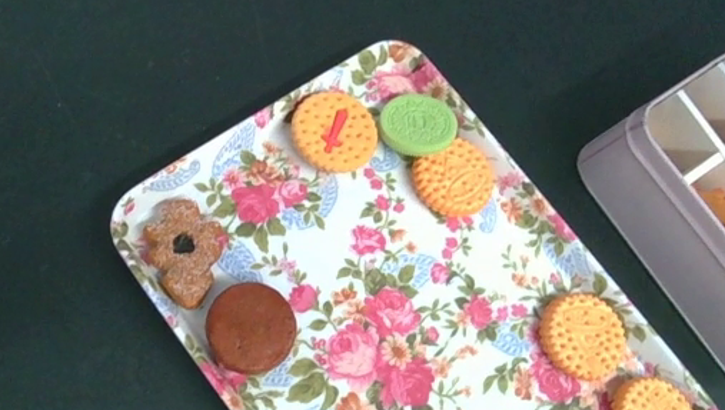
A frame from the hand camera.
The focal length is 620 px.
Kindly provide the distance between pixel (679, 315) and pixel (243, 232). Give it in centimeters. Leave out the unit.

26.6

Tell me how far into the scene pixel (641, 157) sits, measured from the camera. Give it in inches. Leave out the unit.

14.4

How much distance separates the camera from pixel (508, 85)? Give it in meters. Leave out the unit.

0.417

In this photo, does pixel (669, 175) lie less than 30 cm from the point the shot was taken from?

No

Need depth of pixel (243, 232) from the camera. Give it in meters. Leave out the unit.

0.323

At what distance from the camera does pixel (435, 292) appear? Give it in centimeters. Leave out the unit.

34.4

